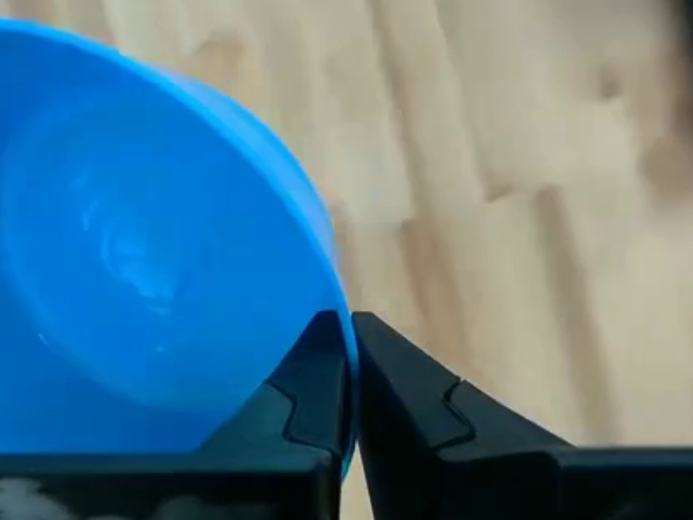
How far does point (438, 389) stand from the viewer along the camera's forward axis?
74 mm

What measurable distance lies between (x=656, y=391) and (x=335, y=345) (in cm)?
30.8

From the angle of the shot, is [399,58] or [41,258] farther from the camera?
[399,58]

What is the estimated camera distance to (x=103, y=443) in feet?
0.456

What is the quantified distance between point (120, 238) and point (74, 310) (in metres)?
0.026

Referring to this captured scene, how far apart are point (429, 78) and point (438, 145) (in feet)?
0.142

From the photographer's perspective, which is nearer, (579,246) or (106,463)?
(106,463)

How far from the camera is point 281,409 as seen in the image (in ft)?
0.221

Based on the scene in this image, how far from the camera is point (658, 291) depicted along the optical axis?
331mm

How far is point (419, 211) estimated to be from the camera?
1.137ft

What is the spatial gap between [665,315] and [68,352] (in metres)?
0.318

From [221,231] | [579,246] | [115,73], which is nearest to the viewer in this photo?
[115,73]

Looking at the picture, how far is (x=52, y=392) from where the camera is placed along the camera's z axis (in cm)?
14.4

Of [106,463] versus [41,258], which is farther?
[41,258]

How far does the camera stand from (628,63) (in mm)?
334

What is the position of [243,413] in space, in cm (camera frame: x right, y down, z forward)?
(-1.3, 1.8, 6.6)

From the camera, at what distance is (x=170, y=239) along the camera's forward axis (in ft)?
0.476

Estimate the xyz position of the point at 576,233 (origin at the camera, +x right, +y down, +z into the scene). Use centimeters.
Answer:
(13.6, -1.6, 33.6)

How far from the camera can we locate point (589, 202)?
13.20 inches

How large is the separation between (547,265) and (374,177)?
0.117 m

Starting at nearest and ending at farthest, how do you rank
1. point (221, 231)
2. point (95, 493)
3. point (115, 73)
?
1. point (95, 493)
2. point (115, 73)
3. point (221, 231)

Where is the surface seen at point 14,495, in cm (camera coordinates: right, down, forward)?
(-2.0, 1.4, 3.2)

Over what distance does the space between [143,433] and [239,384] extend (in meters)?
0.028
